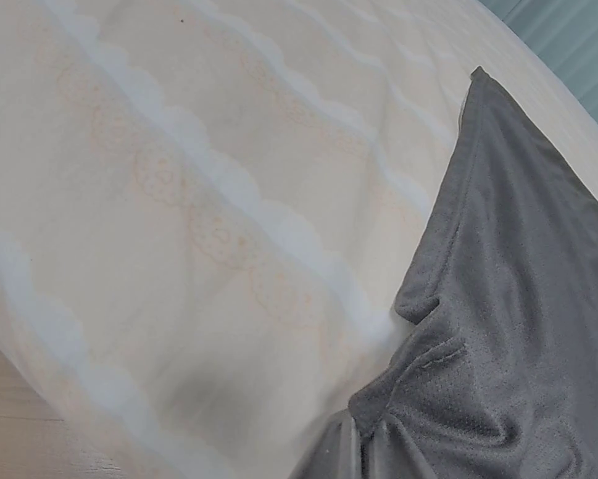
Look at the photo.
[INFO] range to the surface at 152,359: 85mm
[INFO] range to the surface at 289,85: 160mm
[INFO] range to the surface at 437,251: 136mm
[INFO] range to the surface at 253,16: 182mm
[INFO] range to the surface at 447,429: 93mm
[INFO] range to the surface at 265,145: 133mm
